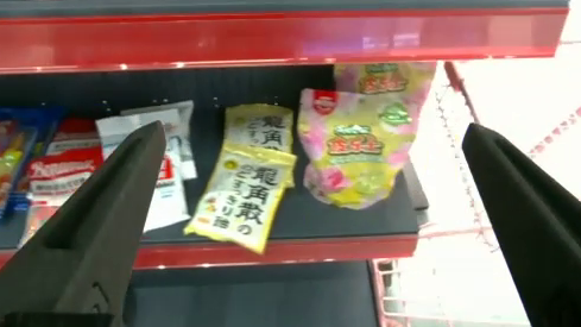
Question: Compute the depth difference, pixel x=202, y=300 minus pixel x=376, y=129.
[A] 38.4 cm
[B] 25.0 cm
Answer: A

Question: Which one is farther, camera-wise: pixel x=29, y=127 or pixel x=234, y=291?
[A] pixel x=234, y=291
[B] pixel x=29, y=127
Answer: A

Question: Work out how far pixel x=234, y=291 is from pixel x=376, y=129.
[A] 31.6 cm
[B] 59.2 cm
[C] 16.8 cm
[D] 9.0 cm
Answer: B

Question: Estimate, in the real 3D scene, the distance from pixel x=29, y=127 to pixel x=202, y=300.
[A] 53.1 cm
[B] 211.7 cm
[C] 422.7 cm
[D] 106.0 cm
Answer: A

